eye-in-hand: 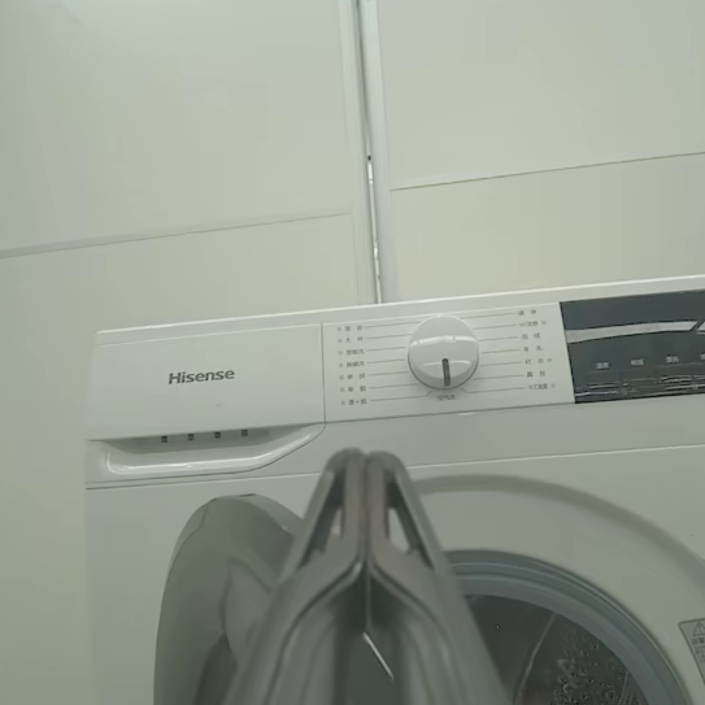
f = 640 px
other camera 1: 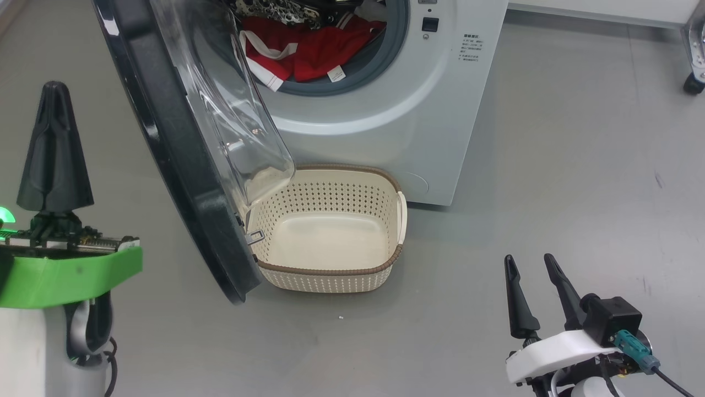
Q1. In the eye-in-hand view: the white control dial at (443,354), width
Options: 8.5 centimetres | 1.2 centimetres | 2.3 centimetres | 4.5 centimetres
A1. 4.5 centimetres

